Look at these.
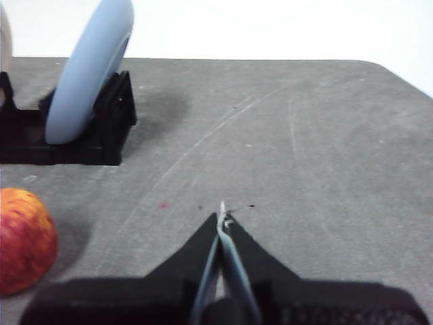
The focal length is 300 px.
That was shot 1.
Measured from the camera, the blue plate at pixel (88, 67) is 278 millimetres away.
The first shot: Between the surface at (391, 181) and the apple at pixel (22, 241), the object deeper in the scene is the surface at (391, 181).
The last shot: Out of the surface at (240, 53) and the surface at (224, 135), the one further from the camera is the surface at (240, 53).
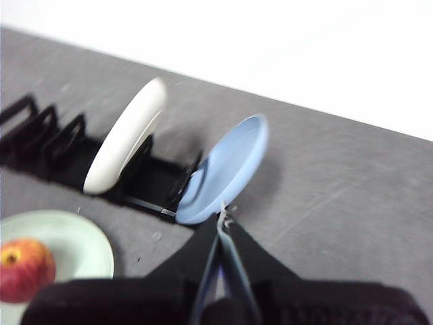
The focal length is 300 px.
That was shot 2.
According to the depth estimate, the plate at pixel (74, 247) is 431 millimetres from the camera.
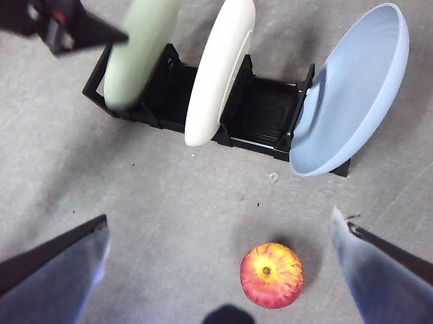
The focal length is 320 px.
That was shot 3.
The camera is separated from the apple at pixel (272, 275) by 347 millimetres.
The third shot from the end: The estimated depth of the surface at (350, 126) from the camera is 470 millimetres.
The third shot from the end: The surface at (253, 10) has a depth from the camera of 693 millimetres.
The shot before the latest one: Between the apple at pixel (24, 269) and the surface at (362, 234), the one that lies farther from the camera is the surface at (362, 234).
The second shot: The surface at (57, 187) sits 504 millimetres from the camera.
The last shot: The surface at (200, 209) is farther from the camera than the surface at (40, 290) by 377 millimetres.
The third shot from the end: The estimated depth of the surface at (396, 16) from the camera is 700 millimetres.
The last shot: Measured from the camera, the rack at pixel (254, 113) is 483 millimetres away.
